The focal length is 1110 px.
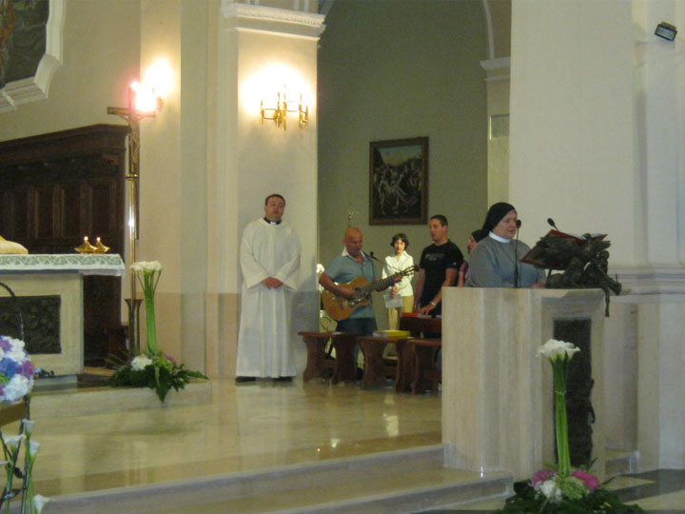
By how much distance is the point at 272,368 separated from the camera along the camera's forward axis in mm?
10852

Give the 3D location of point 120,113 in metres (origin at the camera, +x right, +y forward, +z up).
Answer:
(-2.26, 11.34, 1.46)

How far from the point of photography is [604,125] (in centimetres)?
780

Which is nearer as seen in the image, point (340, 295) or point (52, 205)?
point (340, 295)

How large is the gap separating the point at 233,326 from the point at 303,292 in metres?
0.81

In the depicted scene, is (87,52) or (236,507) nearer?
(236,507)

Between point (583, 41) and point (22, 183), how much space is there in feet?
31.2

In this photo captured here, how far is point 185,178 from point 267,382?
2.26m

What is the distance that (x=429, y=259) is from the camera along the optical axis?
1050cm

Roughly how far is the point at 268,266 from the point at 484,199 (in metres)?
5.26

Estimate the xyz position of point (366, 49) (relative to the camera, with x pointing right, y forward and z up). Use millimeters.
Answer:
(373, 17109, 3184)

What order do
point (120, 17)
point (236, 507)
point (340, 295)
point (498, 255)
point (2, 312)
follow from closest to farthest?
point (236, 507)
point (498, 255)
point (2, 312)
point (340, 295)
point (120, 17)

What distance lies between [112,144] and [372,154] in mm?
4681

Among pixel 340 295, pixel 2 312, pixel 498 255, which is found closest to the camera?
pixel 498 255

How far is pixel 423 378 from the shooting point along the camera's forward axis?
32.1 feet

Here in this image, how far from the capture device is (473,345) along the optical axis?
664 cm

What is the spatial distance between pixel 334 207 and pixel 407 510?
37.4ft

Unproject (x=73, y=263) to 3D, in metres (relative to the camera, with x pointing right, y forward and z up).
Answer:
(-2.15, 8.91, -0.05)

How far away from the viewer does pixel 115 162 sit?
13.4 meters

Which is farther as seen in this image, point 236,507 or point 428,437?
point 428,437

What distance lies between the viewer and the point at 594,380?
6.75 meters

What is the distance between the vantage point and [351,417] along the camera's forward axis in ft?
27.2

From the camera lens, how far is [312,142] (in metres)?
11.7
